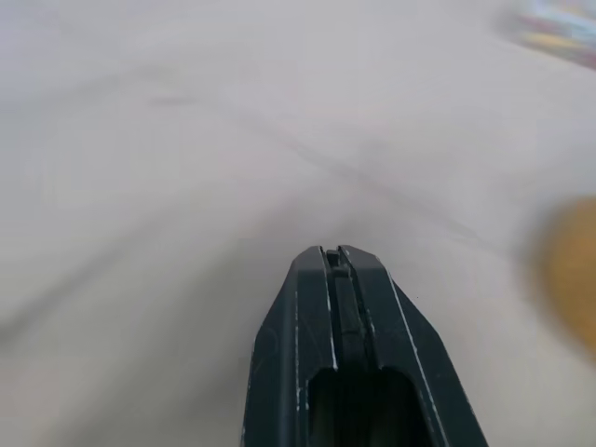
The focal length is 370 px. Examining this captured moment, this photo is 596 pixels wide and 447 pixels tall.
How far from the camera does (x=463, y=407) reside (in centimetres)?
5.4

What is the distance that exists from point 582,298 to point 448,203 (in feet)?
0.166

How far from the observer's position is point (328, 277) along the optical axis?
0.074m

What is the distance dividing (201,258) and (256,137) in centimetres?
6.4

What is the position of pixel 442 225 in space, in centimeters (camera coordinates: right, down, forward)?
(5.3, 0.1, 12.9)

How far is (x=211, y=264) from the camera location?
0.109 metres

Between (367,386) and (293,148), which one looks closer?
(367,386)

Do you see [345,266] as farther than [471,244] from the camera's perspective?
No

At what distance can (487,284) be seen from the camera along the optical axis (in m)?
0.114

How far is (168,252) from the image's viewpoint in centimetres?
11.1

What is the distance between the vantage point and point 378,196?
136 millimetres

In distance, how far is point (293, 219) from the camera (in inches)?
4.91

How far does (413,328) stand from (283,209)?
73mm

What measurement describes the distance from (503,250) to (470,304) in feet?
0.091

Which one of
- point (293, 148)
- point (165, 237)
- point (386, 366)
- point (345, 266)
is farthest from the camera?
point (293, 148)

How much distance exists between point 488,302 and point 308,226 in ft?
0.196

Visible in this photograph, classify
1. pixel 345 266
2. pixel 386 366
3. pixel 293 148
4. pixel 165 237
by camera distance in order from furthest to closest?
pixel 293 148
pixel 165 237
pixel 345 266
pixel 386 366

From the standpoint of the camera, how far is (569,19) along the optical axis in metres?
0.241

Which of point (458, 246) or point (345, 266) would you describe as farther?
point (458, 246)

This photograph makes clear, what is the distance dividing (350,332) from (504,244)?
3.52 inches

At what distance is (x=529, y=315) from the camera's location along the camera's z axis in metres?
0.109

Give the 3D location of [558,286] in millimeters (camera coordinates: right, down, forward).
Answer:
(86, 21, 117)

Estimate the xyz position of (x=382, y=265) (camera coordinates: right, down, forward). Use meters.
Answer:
(0.019, 0.009, 0.076)
